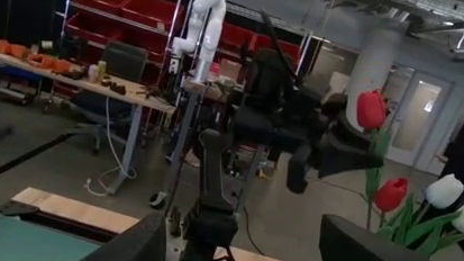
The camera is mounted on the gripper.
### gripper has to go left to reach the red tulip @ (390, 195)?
No.

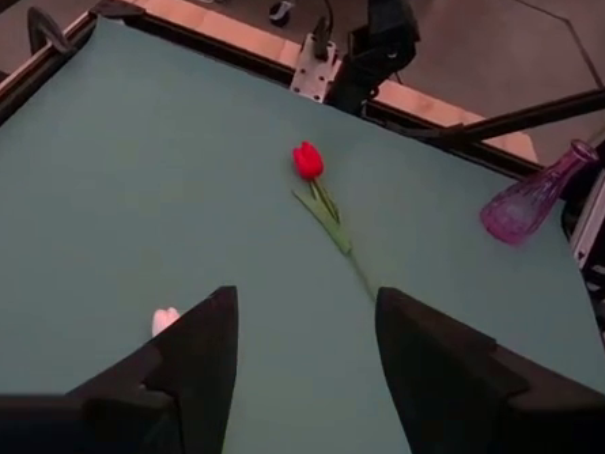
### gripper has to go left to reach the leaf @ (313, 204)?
No.

